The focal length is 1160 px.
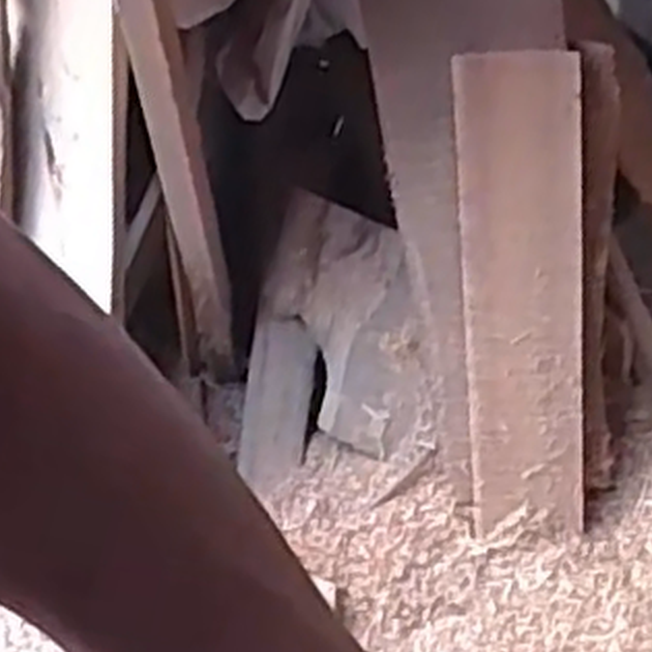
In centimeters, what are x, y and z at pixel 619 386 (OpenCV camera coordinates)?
(32.8, 6.7, 127.0)

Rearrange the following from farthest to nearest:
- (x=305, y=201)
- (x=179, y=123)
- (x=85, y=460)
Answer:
(x=305, y=201), (x=179, y=123), (x=85, y=460)

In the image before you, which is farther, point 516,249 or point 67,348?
point 516,249

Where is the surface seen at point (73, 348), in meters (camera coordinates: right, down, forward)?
(-0.060, 0.006, 0.287)

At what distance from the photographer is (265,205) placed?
4.529ft

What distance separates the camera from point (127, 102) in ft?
3.429

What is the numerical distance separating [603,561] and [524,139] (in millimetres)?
448

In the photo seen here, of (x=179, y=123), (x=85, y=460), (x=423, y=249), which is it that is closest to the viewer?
(x=85, y=460)

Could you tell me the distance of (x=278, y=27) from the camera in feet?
3.616

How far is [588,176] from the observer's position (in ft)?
3.572

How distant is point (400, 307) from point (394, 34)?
0.276m

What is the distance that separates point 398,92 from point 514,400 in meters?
0.328

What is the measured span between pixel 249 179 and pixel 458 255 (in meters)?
0.356

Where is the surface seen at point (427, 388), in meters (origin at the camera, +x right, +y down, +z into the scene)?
(0.105, 0.064, 1.184)

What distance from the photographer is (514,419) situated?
1.149 m

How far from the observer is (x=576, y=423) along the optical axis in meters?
1.136

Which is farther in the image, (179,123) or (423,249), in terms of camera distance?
(423,249)

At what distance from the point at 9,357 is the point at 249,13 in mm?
925

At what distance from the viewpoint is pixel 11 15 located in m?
1.143

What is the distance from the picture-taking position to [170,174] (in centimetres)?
106.3

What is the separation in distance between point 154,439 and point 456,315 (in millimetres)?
866

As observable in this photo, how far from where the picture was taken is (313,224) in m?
1.236

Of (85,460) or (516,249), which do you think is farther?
(516,249)
